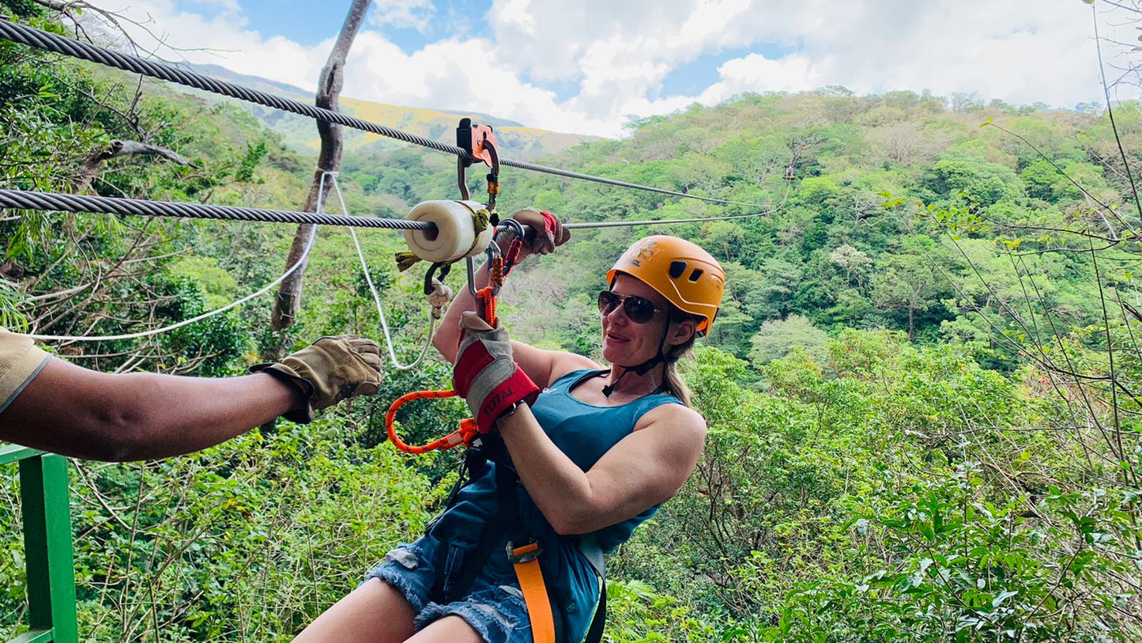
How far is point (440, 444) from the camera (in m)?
1.652
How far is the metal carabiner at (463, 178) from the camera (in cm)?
151.7
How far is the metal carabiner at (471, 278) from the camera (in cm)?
144.6
